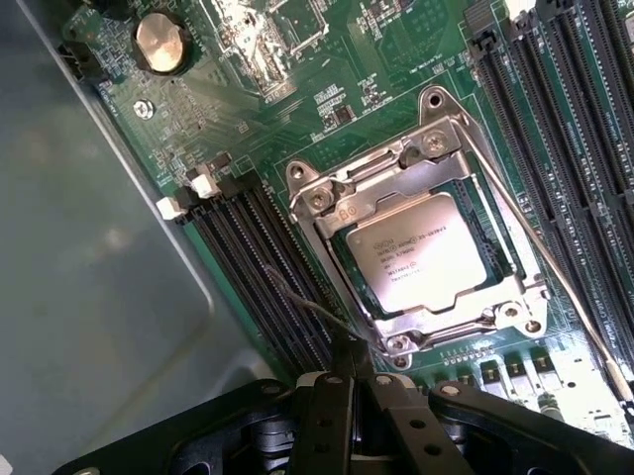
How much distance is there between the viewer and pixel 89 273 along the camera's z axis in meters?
0.133

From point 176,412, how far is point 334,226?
0.090 meters

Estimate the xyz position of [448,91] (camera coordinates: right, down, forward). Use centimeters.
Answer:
(4.3, -5.0, 12.8)

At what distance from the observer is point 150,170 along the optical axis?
17.0 centimetres

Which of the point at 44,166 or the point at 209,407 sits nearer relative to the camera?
the point at 209,407

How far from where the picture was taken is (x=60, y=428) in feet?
0.354

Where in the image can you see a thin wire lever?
(306, 303)

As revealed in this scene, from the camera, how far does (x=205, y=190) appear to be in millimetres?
144

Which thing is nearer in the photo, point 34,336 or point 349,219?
point 34,336

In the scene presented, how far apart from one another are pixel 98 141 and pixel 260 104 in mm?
69

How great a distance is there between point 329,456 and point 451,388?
0.046 meters

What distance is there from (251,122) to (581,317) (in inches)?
5.62

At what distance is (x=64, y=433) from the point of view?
109 mm

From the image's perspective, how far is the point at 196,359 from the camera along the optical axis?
0.160 m

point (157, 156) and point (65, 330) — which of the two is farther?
point (157, 156)

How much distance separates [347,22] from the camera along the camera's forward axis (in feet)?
0.421

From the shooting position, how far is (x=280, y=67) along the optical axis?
14.0 centimetres

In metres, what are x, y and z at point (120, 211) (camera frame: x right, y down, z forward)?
(-0.078, -0.012, 0.154)
